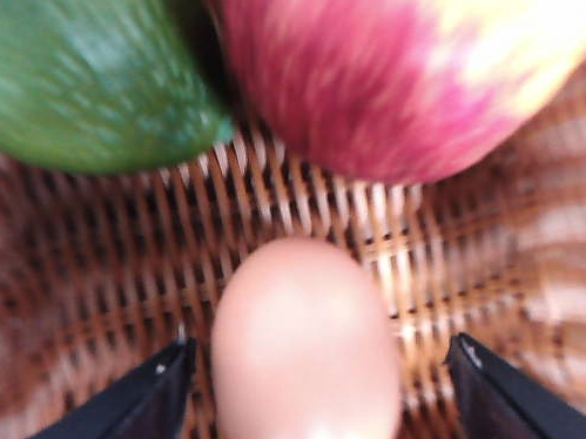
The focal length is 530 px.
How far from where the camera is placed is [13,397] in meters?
0.13

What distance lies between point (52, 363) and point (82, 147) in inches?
2.67

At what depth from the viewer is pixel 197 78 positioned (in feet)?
0.36

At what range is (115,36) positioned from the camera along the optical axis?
0.10 m

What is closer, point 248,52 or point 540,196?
point 248,52

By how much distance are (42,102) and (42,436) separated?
0.06 m

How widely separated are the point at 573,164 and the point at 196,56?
0.305 feet

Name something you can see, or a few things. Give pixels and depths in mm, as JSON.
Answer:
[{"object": "green fruit", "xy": [67, 54], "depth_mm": 98}, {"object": "pale egg", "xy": [307, 371], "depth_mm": 110}, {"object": "red-yellow apple", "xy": [406, 48], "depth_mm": 78}]

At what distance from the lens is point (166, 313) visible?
150mm

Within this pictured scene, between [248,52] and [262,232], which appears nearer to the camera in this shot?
[248,52]

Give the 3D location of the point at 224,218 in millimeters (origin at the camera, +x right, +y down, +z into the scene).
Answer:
(-19, 0, 149)

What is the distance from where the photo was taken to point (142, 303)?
0.488ft

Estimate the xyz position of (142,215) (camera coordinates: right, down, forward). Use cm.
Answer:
(-4.1, -0.1, 14.8)

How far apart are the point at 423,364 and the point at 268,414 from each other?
59mm

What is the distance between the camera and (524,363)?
0.15m

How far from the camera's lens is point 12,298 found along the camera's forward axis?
13.9 cm

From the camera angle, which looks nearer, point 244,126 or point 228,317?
point 228,317

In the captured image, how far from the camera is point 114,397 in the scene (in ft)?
0.32
